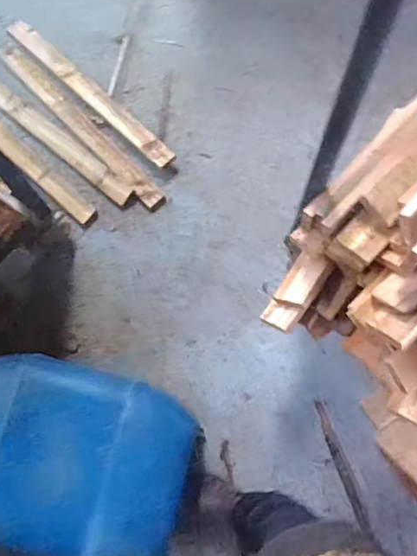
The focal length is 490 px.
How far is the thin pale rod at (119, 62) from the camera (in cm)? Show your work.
Endpoints: (126, 34), (111, 96)
Physical span ≈ 17.3 cm
Apparent span = √((126 - 111)² + (96 - 34)²) = 64 px
Distance from the camera = focal length · physical span / apparent span = 490 · 17.3 / 64 = 132.5 cm
